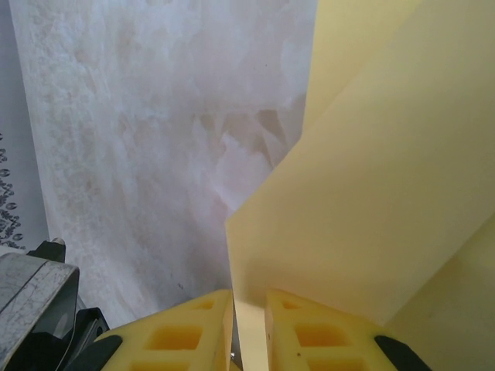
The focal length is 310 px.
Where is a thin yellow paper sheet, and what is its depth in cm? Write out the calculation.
Location: (384, 188)
Edges: (309, 131), (448, 258)
Size in pixels = √((448 − 309)² + (258 − 131)²) = 188 px
Physical size ≈ 4.1 cm
Depth = focal length × physical size ÷ size in pixels = 310 × 4.1 ÷ 188 = 6.8 cm
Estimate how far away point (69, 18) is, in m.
0.237
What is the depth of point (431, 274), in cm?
6.7
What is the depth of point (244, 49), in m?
0.107
